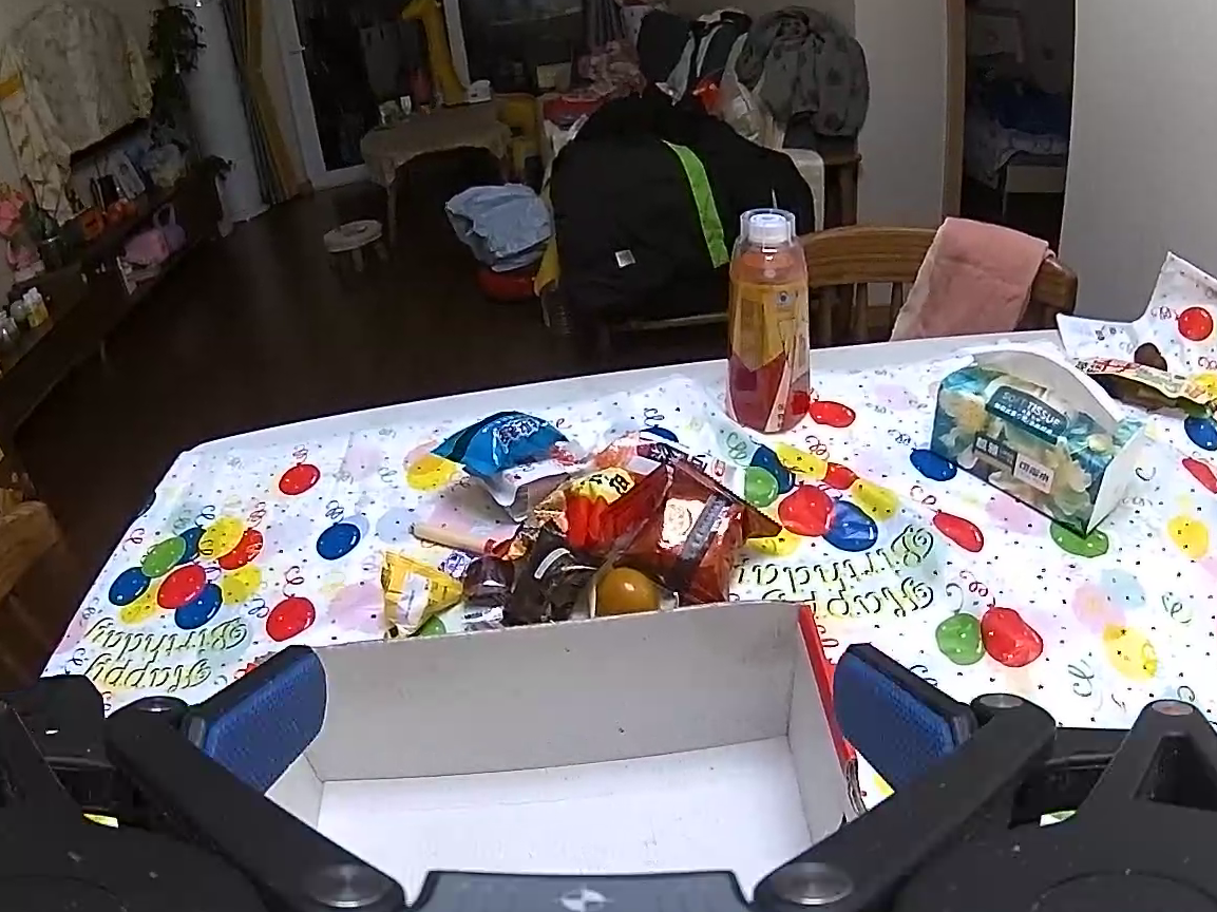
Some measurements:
After a horizontal mirror of the image, is the juice bottle at <767, 267> found to the right or left of the tissue pack?
Options: left | right
Answer: right
Is a small rightward camera yaw a good way to centre the tissue pack?
Options: yes | no
Answer: yes
Sorting by position in the frame with the highest in the image listed first, which of the juice bottle at <767, 267> or the tissue pack comes first?
Options: the tissue pack | the juice bottle
Answer: the juice bottle
